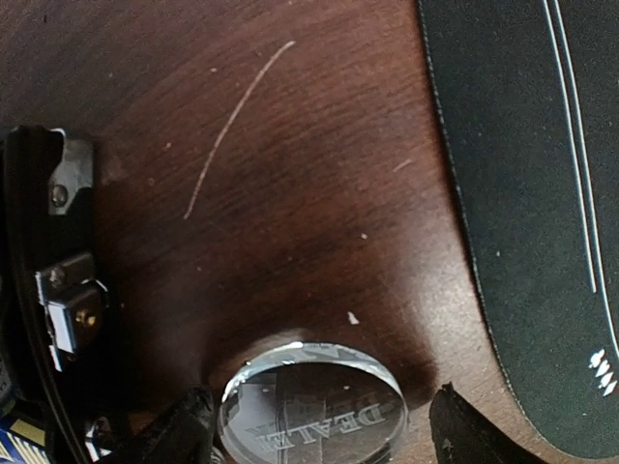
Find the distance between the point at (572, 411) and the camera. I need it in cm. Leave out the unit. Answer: 10.3
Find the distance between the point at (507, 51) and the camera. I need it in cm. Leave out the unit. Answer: 7.0
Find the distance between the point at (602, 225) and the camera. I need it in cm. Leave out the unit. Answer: 8.2
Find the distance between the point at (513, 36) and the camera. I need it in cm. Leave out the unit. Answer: 6.9
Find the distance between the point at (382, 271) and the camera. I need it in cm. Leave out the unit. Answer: 8.6
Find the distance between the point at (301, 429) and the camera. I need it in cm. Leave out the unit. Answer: 9.1
